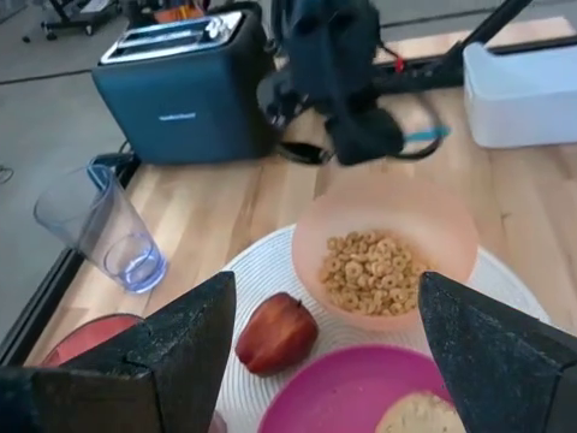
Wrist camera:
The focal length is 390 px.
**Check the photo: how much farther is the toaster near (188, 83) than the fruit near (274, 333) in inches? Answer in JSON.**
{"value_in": 6.7}

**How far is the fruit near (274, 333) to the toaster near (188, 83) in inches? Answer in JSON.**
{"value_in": 13.5}

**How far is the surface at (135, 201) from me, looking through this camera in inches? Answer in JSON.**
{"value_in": 23.7}

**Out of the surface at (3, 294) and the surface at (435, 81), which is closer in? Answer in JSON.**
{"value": "surface at (435, 81)"}

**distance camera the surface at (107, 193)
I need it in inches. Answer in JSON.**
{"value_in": 15.4}

